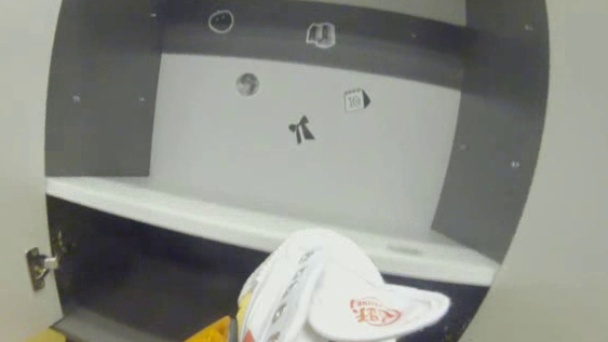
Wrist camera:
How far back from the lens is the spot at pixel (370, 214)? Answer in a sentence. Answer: It's 541 mm away.
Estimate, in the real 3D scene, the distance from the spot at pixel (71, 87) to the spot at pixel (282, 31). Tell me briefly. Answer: Estimated: 328 mm.
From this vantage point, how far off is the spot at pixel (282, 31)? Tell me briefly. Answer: 506 mm, roughly.
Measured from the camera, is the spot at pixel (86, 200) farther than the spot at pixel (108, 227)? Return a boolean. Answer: False
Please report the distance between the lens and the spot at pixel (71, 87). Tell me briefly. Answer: Around 323 mm.
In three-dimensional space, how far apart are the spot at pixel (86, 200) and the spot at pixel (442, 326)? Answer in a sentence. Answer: It's about 399 mm.
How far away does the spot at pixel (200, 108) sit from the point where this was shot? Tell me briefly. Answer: 543 mm from the camera.
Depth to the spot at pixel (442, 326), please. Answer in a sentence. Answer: The camera is 312 mm from the spot at pixel (442, 326).
